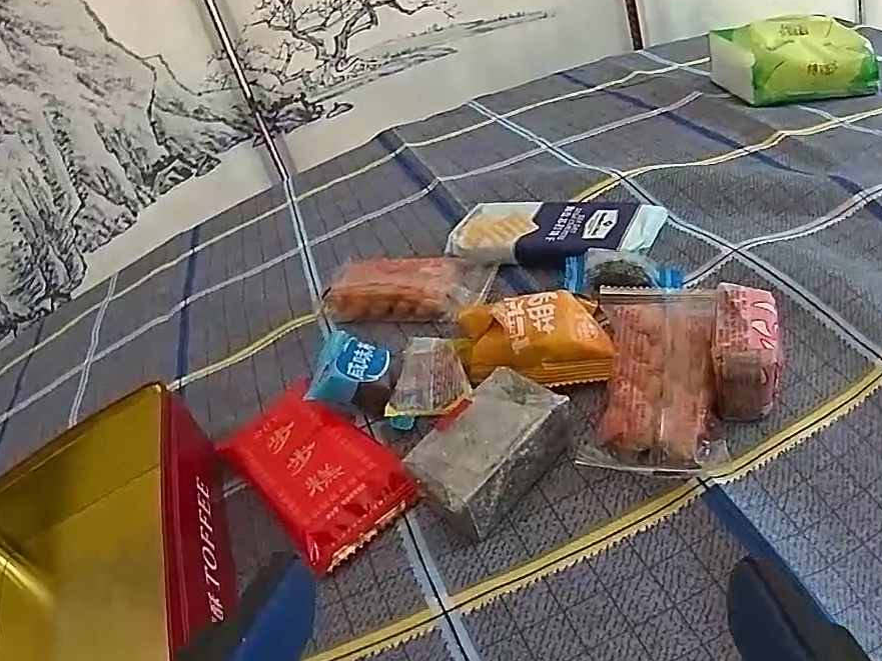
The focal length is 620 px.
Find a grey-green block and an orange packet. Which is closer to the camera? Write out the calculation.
Grey-green block: pixel (492, 459), depth ≈ 22.2 cm
Orange packet: pixel (537, 339), depth ≈ 26.0 cm
Depths: 22.2 < 26.0
Closer to the camera: grey-green block
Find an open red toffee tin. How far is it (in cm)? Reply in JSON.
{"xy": [201, 519], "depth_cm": 23.4}
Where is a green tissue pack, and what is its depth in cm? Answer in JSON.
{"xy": [792, 59], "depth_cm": 42.2}
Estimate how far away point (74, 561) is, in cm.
26.5
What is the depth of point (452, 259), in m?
0.346
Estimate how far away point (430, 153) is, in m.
0.511
